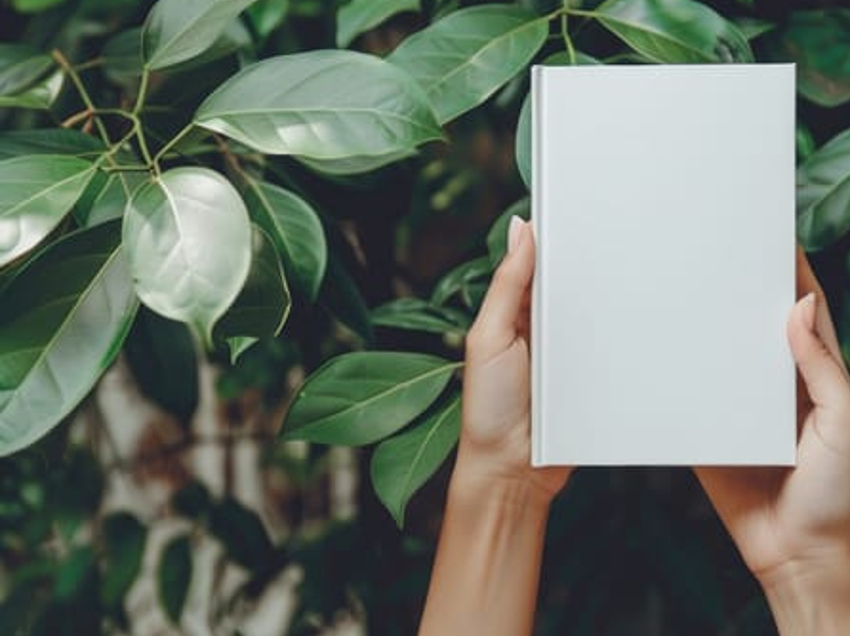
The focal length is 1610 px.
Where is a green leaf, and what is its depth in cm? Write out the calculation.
Position in the image: (323, 107)
Edges: (202, 103), (433, 113)
Span in the image = √((433 - 202)² + (113 - 103)²) = 231 px
True span ≈ 12.0 cm
Distance = focal length · true span / span in the image = 1610 · 12.0 / 231 = 83.6 cm
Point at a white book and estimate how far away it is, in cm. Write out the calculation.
Position in the image: (662, 263)
Edges: (662, 461), (666, 69)
Span in the image = √((666 - 662)² + (461 - 69)²) = 392 px
True span ≈ 21.4 cm
Distance = focal length · true span / span in the image = 1610 · 21.4 / 392 = 87.9 cm
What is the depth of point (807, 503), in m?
0.944
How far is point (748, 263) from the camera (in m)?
0.879
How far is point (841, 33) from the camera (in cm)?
101.5
